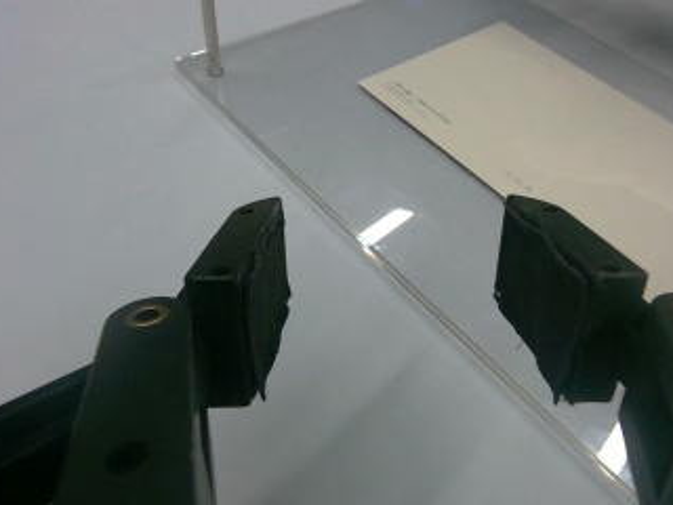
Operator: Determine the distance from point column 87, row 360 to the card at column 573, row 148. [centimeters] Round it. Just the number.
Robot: 23
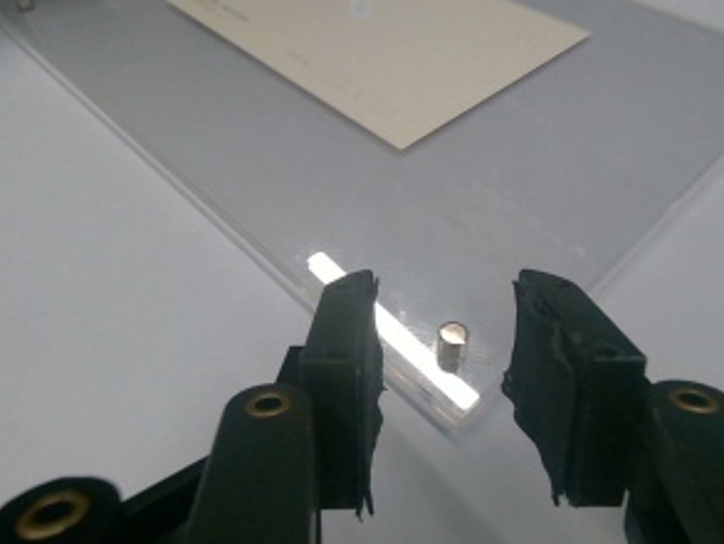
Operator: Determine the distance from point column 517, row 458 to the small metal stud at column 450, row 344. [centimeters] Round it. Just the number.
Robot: 3
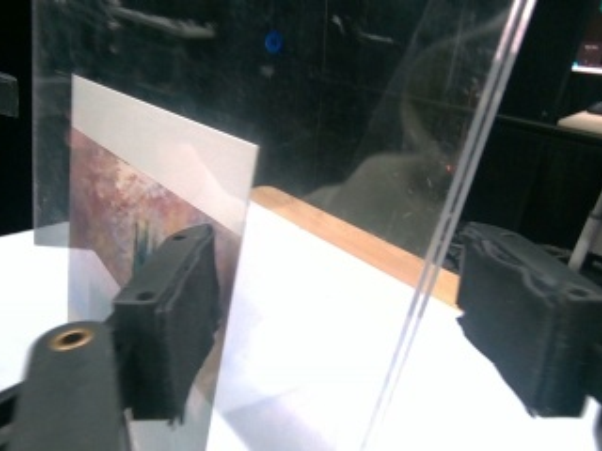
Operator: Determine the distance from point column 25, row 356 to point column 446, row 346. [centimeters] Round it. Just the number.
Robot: 37
